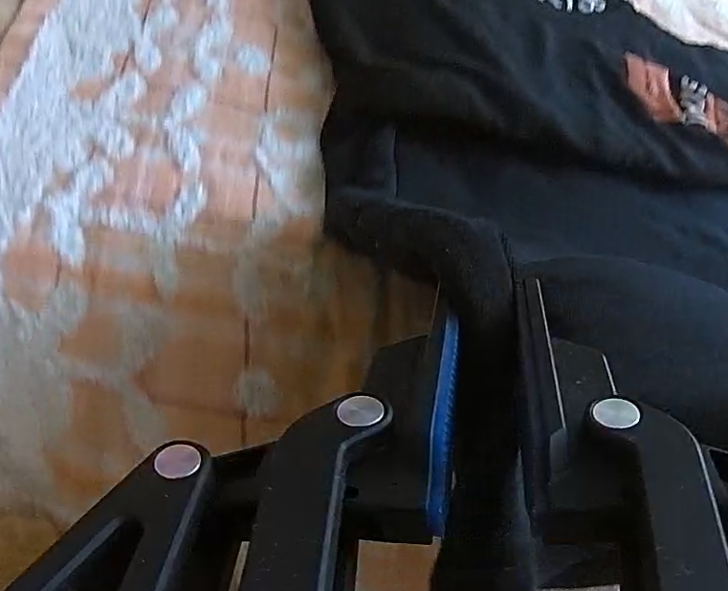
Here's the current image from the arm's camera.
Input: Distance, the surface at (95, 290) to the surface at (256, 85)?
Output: It's about 14.2 cm.
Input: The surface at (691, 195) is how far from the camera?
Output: Somewhere near 32.5 cm.
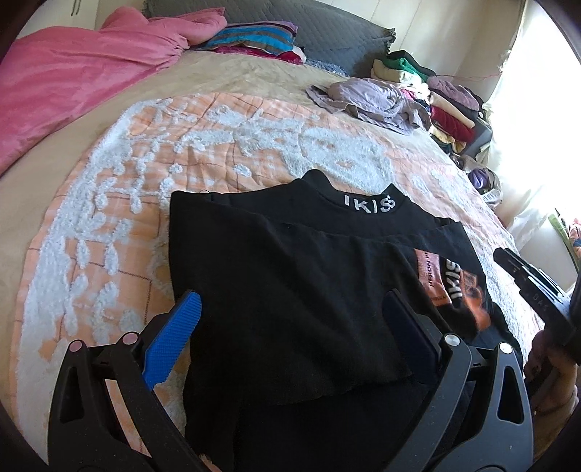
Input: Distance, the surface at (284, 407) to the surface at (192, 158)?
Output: It's about 26.7 cm.
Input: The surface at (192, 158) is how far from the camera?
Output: Somewhere near 24.4 cm.
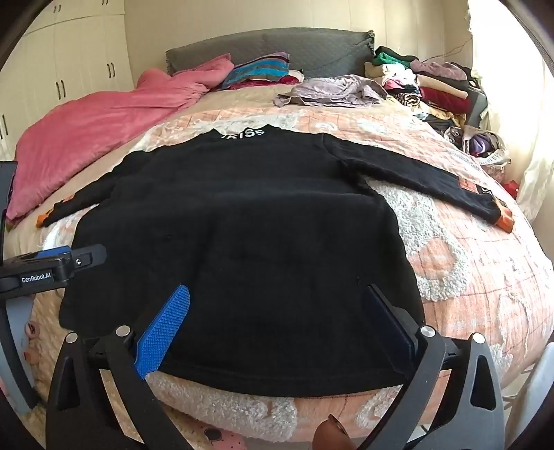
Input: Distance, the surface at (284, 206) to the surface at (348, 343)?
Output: It's about 14.0 cm.
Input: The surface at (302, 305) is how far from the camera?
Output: Somewhere near 15.6 cm.
